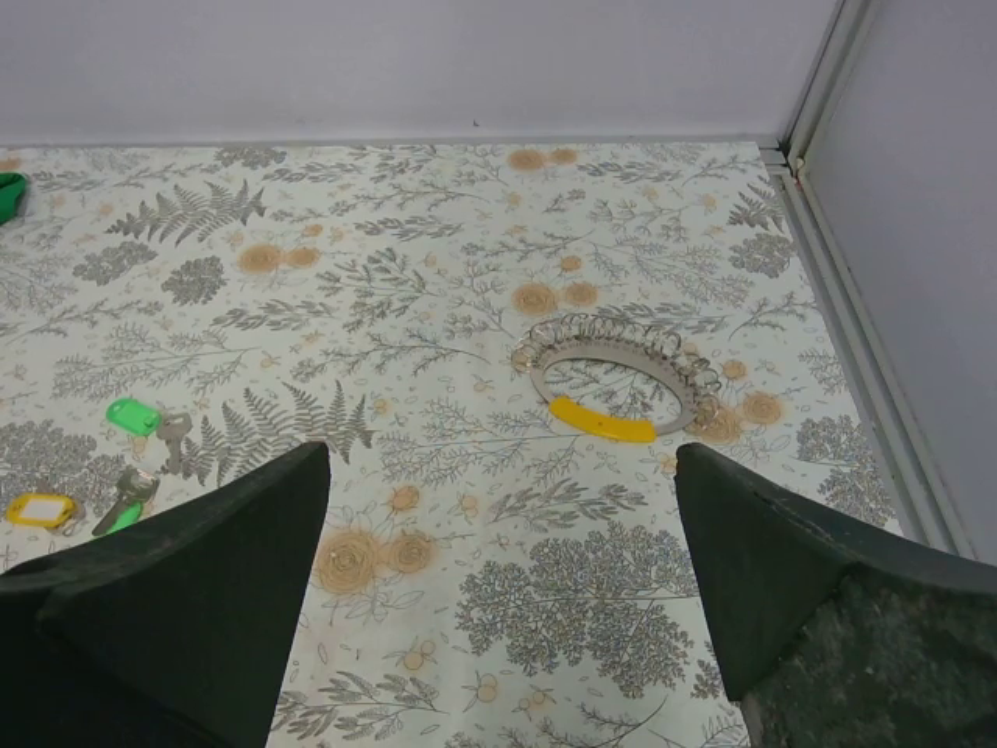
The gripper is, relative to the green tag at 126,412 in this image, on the right.
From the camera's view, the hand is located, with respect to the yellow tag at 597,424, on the left.
